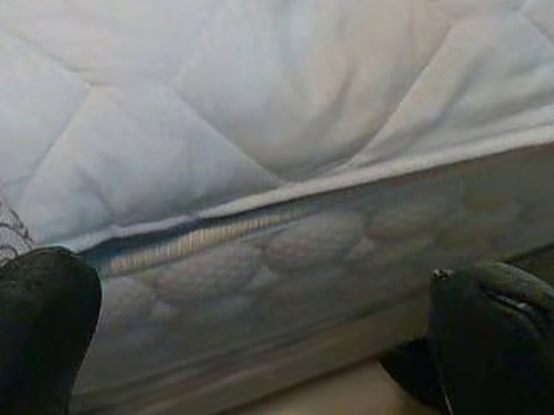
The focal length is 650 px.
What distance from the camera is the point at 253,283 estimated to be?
0.43 metres

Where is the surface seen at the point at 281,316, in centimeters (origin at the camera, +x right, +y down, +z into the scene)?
(0.3, 8.4, 50.1)

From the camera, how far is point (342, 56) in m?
0.35

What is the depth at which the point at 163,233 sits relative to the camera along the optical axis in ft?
1.19

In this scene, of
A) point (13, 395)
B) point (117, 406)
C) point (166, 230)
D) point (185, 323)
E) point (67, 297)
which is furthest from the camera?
point (117, 406)

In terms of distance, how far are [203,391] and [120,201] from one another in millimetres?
313

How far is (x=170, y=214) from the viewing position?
351 millimetres

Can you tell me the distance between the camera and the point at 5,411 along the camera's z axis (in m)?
0.06

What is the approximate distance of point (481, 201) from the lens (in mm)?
451

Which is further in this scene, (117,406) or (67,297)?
(117,406)

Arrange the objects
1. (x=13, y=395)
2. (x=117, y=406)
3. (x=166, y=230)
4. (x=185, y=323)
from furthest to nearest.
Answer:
(x=117, y=406)
(x=185, y=323)
(x=166, y=230)
(x=13, y=395)

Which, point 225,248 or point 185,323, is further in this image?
point 185,323

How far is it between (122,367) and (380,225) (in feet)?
0.70

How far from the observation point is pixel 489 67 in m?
0.37

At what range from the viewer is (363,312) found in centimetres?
55.8

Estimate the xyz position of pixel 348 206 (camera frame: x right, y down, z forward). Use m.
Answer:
(0.043, 0.000, 0.404)

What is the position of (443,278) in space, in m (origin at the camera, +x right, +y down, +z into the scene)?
(0.025, 0.011, 0.101)

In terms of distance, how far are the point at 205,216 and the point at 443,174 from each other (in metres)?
0.15

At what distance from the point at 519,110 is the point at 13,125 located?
0.902 ft

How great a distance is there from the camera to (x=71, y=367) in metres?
0.09

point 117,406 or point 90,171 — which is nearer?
point 90,171

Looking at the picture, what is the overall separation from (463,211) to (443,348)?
0.37 metres
